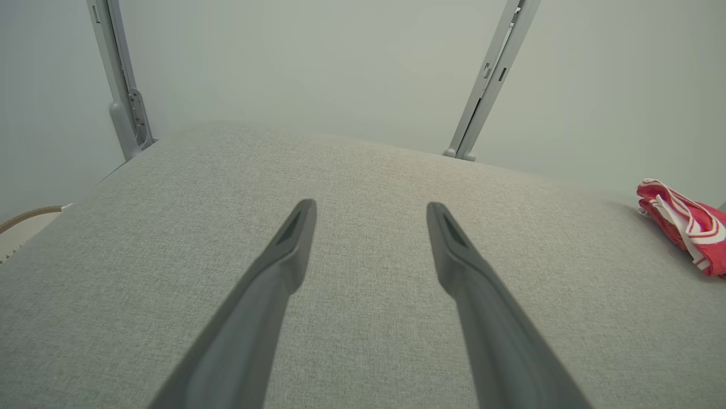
Estimate the distance between the camera and the surface at (114, 166).
74.9cm.
How far away does the surface at (88, 65) sit from the point where this was shot?
The camera is 59.0cm from the surface at (88, 65).
Which of the two, the surface at (561, 117) or the surface at (189, 208), is further from the camera?
I'd go with the surface at (561, 117).
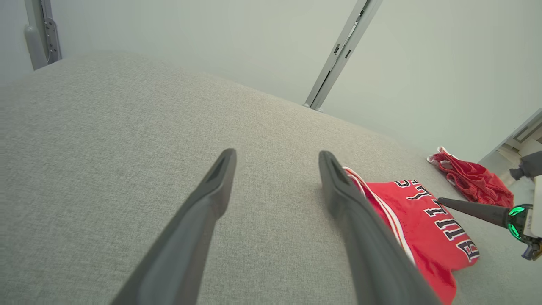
Estimate the distance between the camera and the surface at (107, 27).
70.1cm.
How far away does the surface at (474, 190) sit from the point where this was shot?
The camera is 43.2cm from the surface at (474, 190).
Which of the two, the surface at (421, 16) or the surface at (92, 250), is further from the camera?
I'd go with the surface at (421, 16).
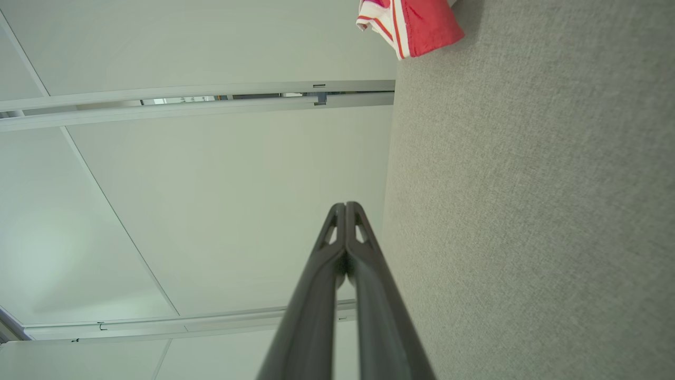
Estimate the distance between the camera and the surface at (266, 23).
65.9cm.
How far away does the surface at (191, 282) sit from the point where this was shot?
The camera is 107.0cm from the surface at (191, 282).
Which of the two, the surface at (160, 117) or the surface at (248, 338), is further from the camera?
I'd go with the surface at (248, 338).
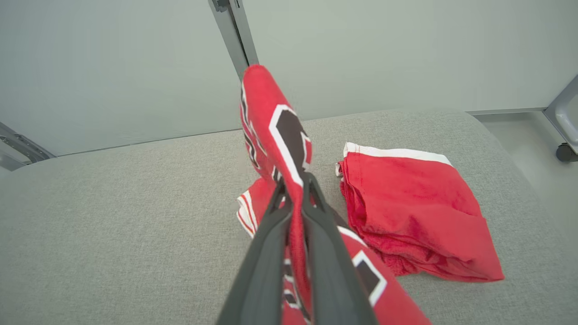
Estimate the distance between the camera and the surface at (62, 258).
31.6cm.
How far away does the surface at (505, 184) sit from the point where this was shot?
The camera is 29.7cm from the surface at (505, 184).
Which of the two, the surface at (215, 112) or the surface at (361, 168), is further from the camera?
I'd go with the surface at (215, 112).
